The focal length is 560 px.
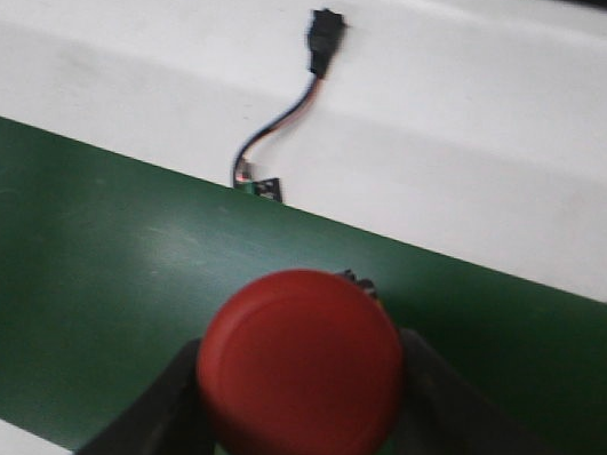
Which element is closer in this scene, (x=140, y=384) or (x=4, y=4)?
(x=140, y=384)

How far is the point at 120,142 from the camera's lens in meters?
0.362

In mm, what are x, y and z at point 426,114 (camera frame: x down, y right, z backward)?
(-65, 72, -326)

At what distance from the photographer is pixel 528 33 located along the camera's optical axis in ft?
1.060

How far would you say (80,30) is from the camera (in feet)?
1.243

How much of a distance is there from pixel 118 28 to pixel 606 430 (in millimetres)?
356

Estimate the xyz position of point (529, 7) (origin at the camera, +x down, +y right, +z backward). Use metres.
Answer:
(-0.127, 0.130, -0.325)

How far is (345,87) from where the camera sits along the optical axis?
0.338 metres

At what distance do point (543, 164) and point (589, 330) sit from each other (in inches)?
4.40

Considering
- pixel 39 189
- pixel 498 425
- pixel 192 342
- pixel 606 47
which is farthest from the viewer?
pixel 606 47

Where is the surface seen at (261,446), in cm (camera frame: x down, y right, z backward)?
(3.7, -0.7, -9.5)

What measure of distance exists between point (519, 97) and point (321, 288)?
0.263 m

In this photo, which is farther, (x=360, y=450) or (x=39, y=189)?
(x=39, y=189)

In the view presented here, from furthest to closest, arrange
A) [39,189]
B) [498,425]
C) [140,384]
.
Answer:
1. [39,189]
2. [140,384]
3. [498,425]

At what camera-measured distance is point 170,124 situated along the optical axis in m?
0.357

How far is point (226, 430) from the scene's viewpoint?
0.096 meters

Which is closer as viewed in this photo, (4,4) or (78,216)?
(78,216)

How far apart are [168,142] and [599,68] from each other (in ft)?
0.836

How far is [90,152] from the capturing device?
286 millimetres

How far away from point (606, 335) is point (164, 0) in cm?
32.0

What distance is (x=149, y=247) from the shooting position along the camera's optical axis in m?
0.275

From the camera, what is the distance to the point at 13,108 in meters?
0.379

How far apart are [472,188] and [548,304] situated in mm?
97
